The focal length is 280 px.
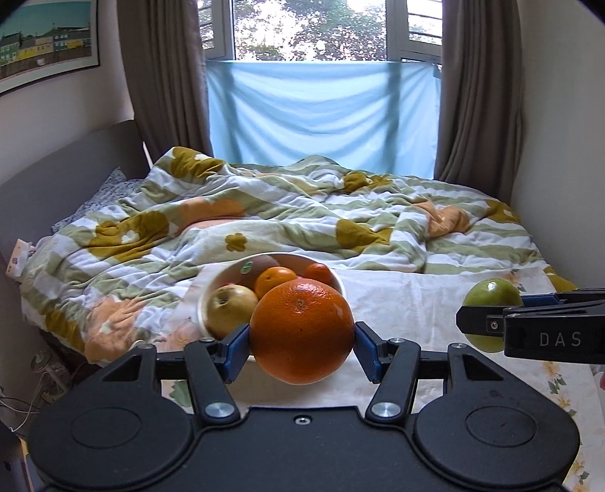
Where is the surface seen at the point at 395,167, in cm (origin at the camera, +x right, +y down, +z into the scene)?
(52.0, -54.0, 144.7)

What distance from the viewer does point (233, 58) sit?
3.941ft

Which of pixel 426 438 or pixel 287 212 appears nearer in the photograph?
pixel 426 438

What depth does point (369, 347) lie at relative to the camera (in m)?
0.110

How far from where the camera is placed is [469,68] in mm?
879

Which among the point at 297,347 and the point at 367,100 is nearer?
the point at 297,347

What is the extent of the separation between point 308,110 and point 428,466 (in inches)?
61.07

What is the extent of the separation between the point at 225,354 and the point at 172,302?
62.2 cm

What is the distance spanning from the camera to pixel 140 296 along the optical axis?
678mm

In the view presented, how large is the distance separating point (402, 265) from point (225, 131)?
1319mm

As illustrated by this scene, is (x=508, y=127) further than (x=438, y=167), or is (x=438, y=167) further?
(x=438, y=167)

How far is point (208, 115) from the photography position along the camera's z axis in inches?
50.54

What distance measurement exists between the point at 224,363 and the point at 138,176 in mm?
1607

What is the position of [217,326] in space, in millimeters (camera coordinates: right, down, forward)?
(-95, 70, 304)

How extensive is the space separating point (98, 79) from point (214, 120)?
0.754m

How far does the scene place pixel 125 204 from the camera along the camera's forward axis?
92.9 cm

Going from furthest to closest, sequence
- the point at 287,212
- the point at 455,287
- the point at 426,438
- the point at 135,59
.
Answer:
the point at 135,59 > the point at 287,212 > the point at 455,287 > the point at 426,438

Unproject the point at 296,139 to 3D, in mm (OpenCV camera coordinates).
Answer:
(-32, -686, 1438)

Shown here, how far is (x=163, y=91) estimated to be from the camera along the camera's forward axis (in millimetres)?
1128

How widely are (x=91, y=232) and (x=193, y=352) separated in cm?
94.5

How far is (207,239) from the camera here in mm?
789

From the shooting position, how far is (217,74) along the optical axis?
1246 millimetres

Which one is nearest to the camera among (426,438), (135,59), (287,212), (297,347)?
(426,438)
